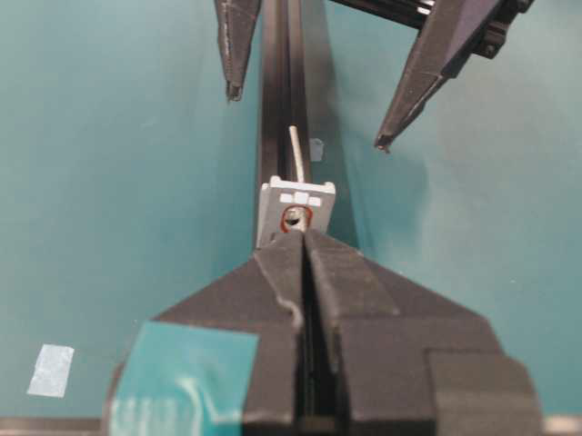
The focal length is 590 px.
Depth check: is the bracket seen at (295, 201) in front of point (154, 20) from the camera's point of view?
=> yes
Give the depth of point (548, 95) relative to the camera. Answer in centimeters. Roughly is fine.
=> Maybe 37 cm.
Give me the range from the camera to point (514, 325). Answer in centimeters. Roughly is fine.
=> Its depth is about 23 cm.
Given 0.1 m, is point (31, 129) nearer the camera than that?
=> no
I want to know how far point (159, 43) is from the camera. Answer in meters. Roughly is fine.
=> It's about 0.33 m away.
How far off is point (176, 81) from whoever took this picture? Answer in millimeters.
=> It's 310 mm away.
